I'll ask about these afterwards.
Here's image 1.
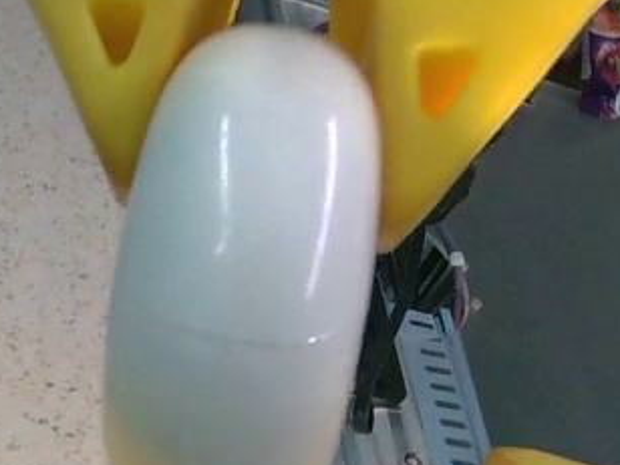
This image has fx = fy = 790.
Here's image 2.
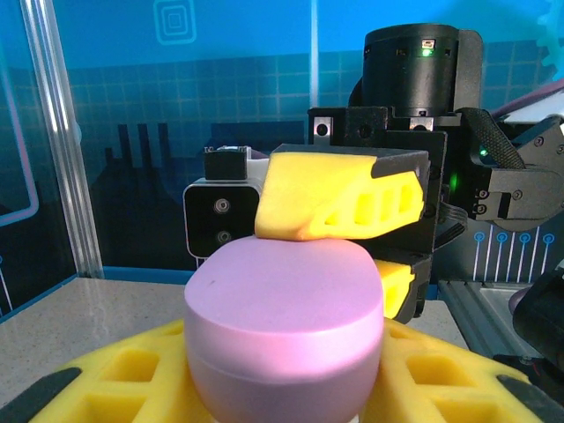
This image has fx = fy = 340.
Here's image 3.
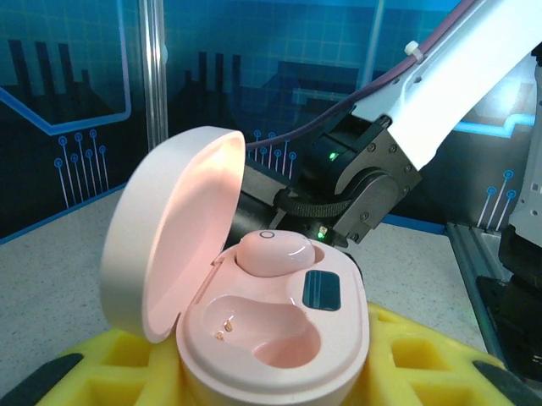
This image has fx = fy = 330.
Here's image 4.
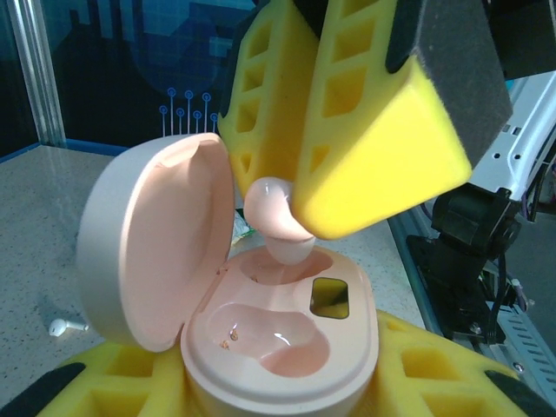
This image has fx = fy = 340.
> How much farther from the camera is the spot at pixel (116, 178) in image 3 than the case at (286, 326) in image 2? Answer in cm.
72.5 centimeters
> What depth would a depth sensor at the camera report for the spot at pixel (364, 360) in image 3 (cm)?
6.1 centimeters
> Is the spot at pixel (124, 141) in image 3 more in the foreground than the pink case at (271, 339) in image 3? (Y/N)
N
